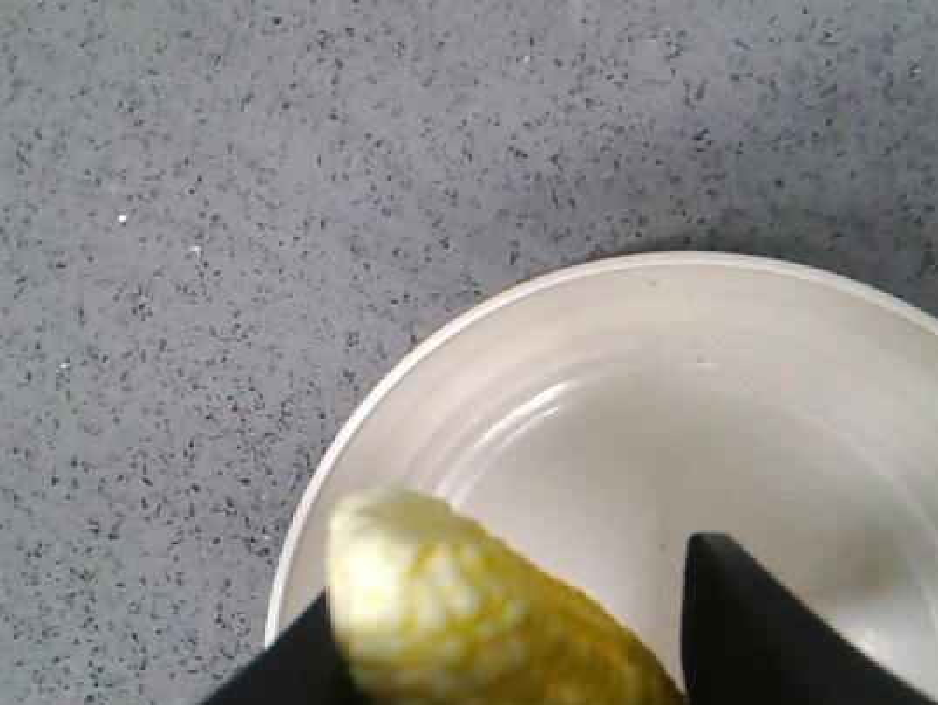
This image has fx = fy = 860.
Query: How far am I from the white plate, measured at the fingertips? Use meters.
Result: 0.102m
